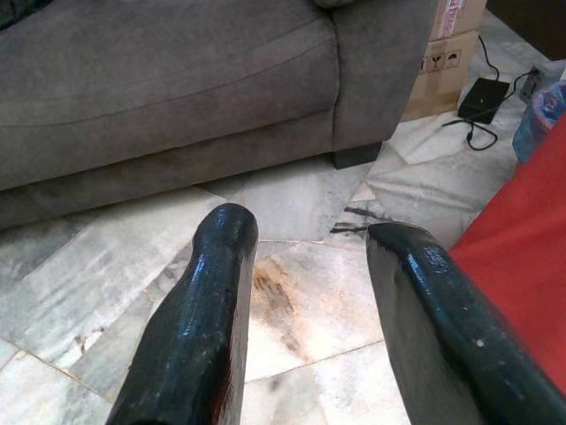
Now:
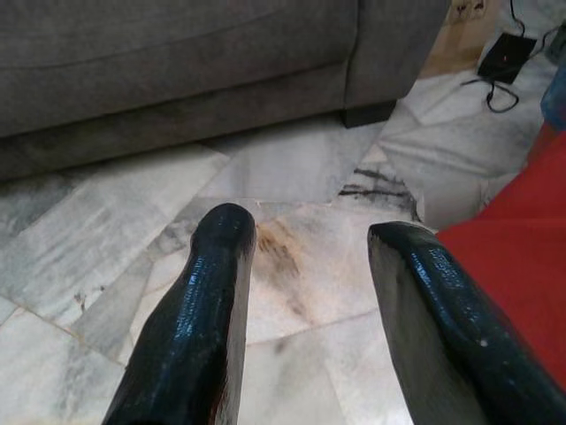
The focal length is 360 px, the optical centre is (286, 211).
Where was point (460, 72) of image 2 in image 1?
[441, 114]
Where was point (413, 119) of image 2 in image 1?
[399, 158]
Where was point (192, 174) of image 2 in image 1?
[190, 217]
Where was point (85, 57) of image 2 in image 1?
[92, 115]
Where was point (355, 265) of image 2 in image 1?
[347, 300]
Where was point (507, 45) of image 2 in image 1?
[483, 89]
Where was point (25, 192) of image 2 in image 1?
[31, 237]
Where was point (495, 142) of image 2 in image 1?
[477, 178]
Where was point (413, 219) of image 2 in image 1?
hidden
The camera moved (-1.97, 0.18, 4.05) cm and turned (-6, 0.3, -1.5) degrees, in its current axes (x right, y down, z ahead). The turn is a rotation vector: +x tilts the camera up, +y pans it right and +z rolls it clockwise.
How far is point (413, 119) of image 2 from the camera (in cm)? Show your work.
Match in image 1: (399, 158)
Lens distortion: small
With the camera's turn undone = (399, 158) rotated by (6, -0.3, 1.5) degrees = (401, 122)
Parallax in x = 401 - 413 = -12 px
Pixels from centre = 401 - 286 = 115 px
Depth = (focal length * move right - pixels from centre * move ahead) / parallax = (360 * (-1.97) - 115 * 4.05) / (-12) = (-709.2 - 465.75) / (-12) = -1174.95 / (-12) = 97.9 cm
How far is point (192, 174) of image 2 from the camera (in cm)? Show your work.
Match in image 1: (190, 217)
Lens distortion: small
With the camera's turn undone = (190, 217) rotated by (6, -0.3, 1.5) degrees = (188, 177)
Parallax in x = 188 - 192 = -4 px, too small to triangulate
Estimated depth ~ 89.7 cm
